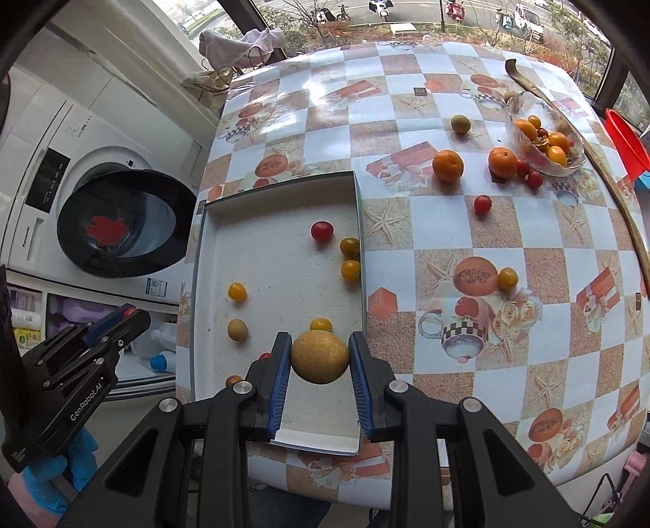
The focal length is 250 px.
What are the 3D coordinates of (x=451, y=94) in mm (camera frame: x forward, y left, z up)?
(267, -205, 282)

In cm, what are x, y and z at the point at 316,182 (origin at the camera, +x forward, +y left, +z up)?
(27.7, 0.3, 11.1)

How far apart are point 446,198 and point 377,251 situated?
0.345 feet

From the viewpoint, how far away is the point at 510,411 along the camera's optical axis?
7.06 inches

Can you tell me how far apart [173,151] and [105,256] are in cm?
76.5

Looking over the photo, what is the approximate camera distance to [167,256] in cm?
79.2

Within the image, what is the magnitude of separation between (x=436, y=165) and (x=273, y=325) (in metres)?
0.261

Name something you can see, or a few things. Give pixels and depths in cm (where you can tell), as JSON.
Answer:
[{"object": "checkered tablecloth", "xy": [406, 122], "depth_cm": 28.2}, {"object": "round tan fruit", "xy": [319, 357], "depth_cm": 10.5}, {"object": "tipped glass bowl", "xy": [544, 134]}, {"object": "red bin", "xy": [626, 142]}]

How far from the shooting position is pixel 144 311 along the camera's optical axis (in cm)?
17.0

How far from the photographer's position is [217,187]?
365 millimetres

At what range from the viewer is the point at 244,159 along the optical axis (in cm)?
35.9

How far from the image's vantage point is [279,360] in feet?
0.302

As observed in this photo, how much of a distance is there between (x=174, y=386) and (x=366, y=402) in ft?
2.342

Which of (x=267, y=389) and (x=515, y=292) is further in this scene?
(x=515, y=292)

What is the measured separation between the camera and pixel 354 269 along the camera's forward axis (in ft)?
0.811

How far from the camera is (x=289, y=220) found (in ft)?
0.995

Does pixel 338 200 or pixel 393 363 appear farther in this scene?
pixel 338 200

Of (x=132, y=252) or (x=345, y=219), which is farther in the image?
(x=132, y=252)
